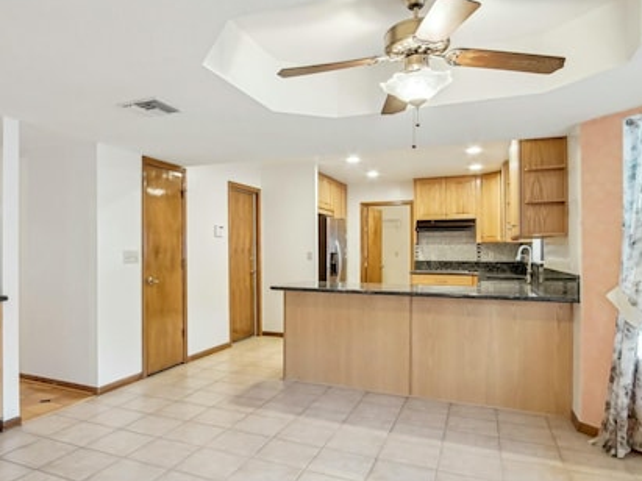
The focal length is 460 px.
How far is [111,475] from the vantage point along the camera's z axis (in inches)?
94.2

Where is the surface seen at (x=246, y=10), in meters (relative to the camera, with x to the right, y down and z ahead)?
(-0.29, -0.88, 1.78)

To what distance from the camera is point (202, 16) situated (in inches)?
71.2

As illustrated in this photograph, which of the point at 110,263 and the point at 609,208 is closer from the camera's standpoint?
the point at 609,208

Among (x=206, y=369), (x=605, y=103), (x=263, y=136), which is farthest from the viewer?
(x=206, y=369)

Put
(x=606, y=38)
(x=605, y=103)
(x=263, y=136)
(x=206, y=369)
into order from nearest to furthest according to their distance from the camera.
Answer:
(x=606, y=38) < (x=605, y=103) < (x=263, y=136) < (x=206, y=369)

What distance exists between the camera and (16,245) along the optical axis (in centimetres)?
309

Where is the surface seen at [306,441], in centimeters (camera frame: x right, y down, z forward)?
(-10, 131, 301)

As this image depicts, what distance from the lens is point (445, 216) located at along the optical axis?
730 centimetres

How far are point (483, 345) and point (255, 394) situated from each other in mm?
1913

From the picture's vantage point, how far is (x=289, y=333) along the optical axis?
448cm

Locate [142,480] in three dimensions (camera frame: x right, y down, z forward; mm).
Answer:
(-961, 1292, 2364)

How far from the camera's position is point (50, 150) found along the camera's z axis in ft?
12.9

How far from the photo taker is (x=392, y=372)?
13.6 feet

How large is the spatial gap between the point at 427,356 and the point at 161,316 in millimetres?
2553

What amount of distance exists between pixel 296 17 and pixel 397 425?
2.72 metres

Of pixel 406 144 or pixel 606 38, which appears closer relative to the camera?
pixel 606 38

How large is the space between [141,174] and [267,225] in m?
2.43

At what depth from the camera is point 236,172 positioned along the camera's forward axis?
587 centimetres

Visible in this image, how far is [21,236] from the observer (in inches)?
160

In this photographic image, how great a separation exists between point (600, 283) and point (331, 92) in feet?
7.17

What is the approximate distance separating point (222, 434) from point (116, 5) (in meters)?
2.57

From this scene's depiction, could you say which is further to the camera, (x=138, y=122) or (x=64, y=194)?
(x=64, y=194)
